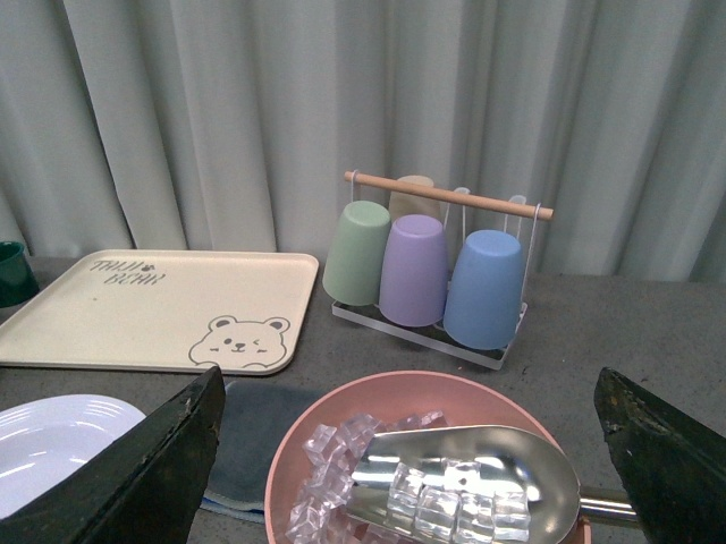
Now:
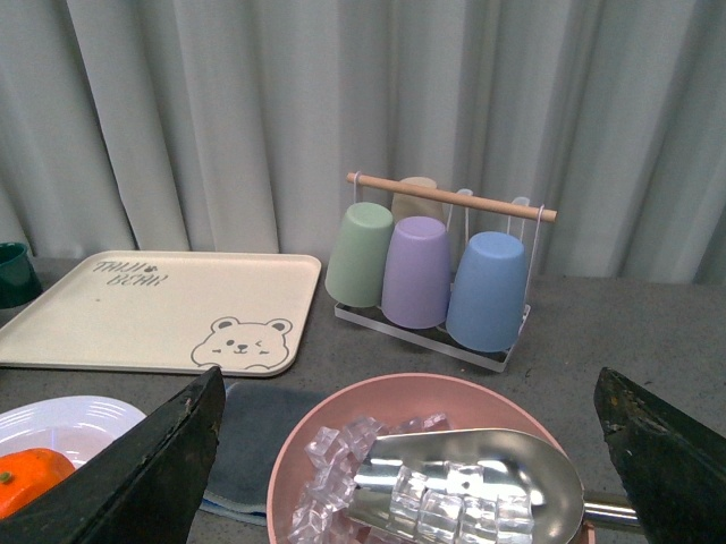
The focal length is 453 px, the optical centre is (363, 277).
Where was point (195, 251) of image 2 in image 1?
[193, 249]
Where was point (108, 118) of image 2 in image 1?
[105, 117]
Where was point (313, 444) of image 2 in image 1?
[311, 442]
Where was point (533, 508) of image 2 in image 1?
[530, 504]
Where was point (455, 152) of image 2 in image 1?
[452, 150]
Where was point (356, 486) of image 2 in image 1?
[354, 483]
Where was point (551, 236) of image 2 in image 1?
[548, 234]
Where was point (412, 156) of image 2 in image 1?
[409, 155]
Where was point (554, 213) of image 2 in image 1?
[550, 211]
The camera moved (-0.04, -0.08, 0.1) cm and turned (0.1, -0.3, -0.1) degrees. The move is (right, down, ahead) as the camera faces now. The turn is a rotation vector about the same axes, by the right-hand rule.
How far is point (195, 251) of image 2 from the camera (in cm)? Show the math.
Same point in image 1: (193, 249)
Lens distortion: small
Corrected for the turn = (193, 249) rotated by (-0.1, 0.3, 0.1) degrees = (196, 250)
Disparity in x = 196 − 195 = 1 px, too small to triangulate
Depth ≈ 74.8 cm
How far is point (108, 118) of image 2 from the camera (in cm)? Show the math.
Same point in image 1: (105, 117)
Lens distortion: small
Corrected for the turn = (105, 117) rotated by (-0.1, 0.3, 0.1) degrees = (109, 118)
Disparity in x = 109 − 108 = 1 px, too small to triangulate
Depth ≈ 59.9 cm
